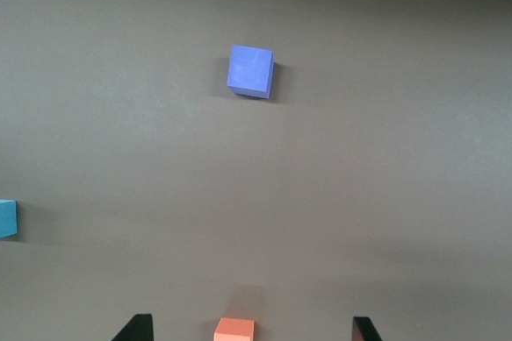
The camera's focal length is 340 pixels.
fingertips to the blue block @ (251, 64), forward component along the tool axis only?
A) 18.8 cm
B) 36.4 cm
B
For alignment with the blue block @ (251, 64), is a left correction of the hand required?
A) Yes
B) No
A
Are my finger tips less than 91 cm off from the orange block @ (234, 334)?
A) No
B) Yes
B
